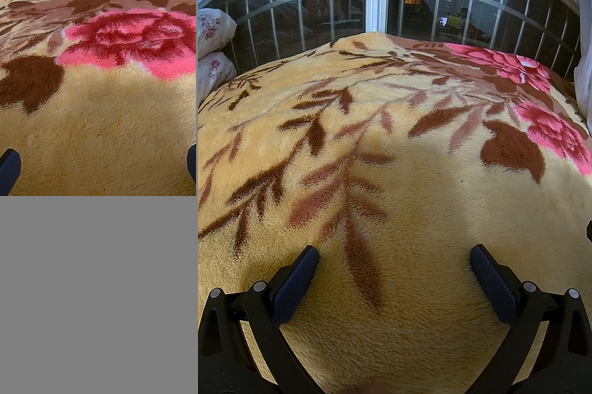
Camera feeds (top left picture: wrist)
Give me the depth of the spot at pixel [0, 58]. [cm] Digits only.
24.2
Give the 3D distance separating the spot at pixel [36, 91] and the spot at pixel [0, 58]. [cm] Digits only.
9.0
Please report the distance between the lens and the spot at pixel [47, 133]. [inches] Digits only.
6.3
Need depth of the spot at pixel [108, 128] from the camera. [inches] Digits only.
6.1
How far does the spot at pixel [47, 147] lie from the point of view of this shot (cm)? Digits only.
14.9
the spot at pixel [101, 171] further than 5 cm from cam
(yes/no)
yes
